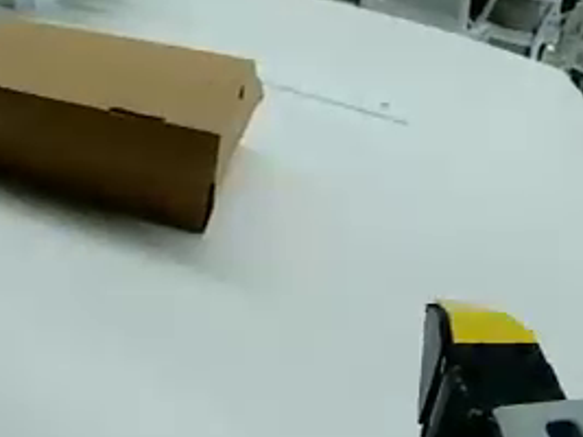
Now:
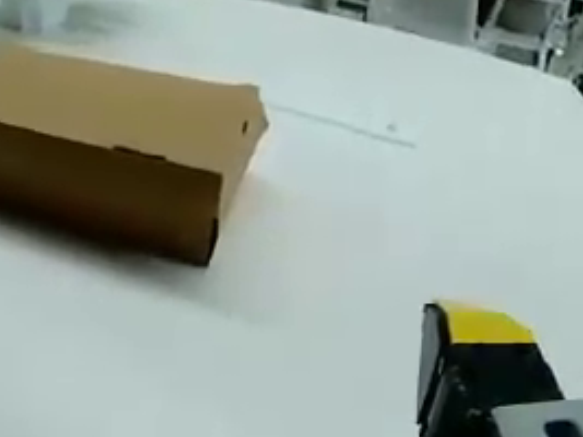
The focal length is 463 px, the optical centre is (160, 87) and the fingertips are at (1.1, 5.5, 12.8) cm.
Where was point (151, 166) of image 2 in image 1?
[148, 128]
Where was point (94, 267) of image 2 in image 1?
[90, 234]
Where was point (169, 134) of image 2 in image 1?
[166, 97]
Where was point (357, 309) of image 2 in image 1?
[352, 281]
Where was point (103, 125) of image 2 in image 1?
[100, 89]
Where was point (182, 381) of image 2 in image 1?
[178, 347]
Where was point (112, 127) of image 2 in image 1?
[108, 91]
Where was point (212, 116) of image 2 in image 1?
[209, 82]
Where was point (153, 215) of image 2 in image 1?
[150, 179]
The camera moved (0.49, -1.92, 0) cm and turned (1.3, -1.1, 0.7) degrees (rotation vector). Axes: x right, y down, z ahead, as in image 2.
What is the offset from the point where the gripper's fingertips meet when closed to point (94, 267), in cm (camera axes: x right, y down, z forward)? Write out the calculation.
In image 1: (90, 234)
Lens distortion: too large to triangulate
Estimated depth ≈ 33.5 cm
Right of the camera ≈ -5.0 cm
Down from the camera ≈ 13.9 cm
Offset = (right, down, depth) - fingertips = (-5.0, 13.9, 33.5) - (1.1, 5.5, 12.8) = (-6.1, 8.4, 20.7) cm
Would the fingertips close on that exact spot? no
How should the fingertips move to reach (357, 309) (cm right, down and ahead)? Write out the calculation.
In image 1: (352, 281)
Lens distortion: too large to triangulate
Estimated depth ≈ 29.4 cm
Right of the camera ≈ 14.6 cm
Down from the camera ≈ 16.5 cm
Offset = (right, down, depth) - fingertips = (14.6, 16.5, 29.4) - (1.1, 5.5, 12.8) = (13.5, 11.0, 16.6) cm
Would the fingertips close on that exact spot? no
